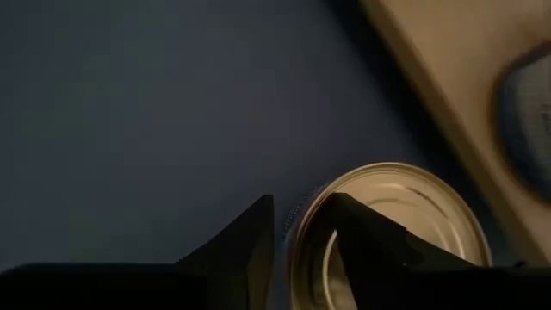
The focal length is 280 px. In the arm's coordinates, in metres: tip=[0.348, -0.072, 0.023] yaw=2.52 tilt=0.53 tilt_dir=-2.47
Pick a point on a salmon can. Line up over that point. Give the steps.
Salmon can: at (397, 189)
Where the gripper would land: (305, 204)
Error right in the image ≈ 0.033 m
Error up in the image ≈ 0.007 m
Image right, in the arm's axes = (cos(yaw), sin(yaw)) = (cos(2.52), sin(2.52)) = (-0.813, 0.582)
Image up, in the arm's axes = (-sin(yaw), cos(yaw)) = (-0.582, -0.813)
Move = error right × image right + error up × image up = 0.033 × (-0.813, 0.582) + 0.007 × (-0.582, -0.813) = (-0.031, 0.014) m
Goal = tip + move = (0.348, -0.072) + (-0.031, 0.014) = (0.317, -0.058) m
Length of the move = √((-0.031)² + 0.014²) = 0.034 m
Lined up before moving (within 0.02 m)? 0.034 ≥ 0.02, so no
